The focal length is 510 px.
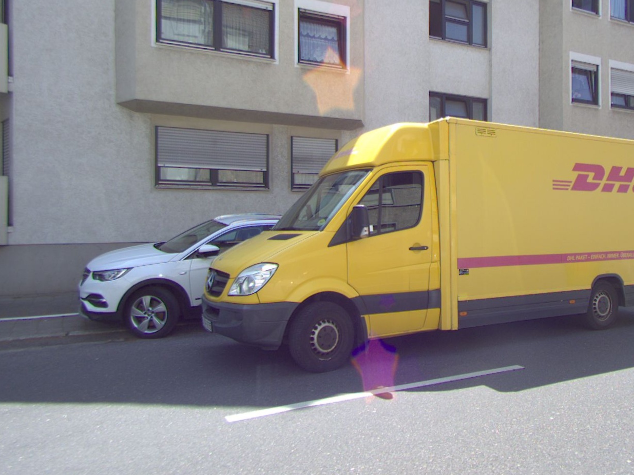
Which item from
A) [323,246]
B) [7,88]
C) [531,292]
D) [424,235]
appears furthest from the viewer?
[7,88]

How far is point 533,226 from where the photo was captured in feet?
20.5

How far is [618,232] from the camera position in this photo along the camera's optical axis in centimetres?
692

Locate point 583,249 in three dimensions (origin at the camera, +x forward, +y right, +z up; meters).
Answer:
(6.61, 3.68, -0.16)

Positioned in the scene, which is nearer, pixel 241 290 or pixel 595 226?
pixel 241 290

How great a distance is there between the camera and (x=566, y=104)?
1446 centimetres

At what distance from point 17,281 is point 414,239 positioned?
8.35 m

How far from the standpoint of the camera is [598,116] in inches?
588

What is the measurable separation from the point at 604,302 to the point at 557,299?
1.12 metres

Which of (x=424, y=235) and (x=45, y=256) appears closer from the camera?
(x=424, y=235)

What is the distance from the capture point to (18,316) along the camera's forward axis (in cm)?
851

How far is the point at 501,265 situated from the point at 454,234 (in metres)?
0.81

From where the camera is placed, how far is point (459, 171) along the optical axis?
5774 millimetres

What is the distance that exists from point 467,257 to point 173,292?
420cm

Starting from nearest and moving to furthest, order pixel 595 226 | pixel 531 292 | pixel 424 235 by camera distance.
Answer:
1. pixel 424 235
2. pixel 531 292
3. pixel 595 226

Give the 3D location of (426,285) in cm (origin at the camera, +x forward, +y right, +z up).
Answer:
(567, 125, -52)

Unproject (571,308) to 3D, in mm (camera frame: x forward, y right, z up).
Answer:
(6530, 3444, -928)

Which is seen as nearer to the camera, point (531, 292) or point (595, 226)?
point (531, 292)

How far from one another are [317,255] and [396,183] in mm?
3070

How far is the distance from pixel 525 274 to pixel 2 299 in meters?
9.27

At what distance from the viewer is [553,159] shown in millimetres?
6385

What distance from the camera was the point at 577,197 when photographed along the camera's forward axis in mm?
6585

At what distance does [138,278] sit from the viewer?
713 centimetres
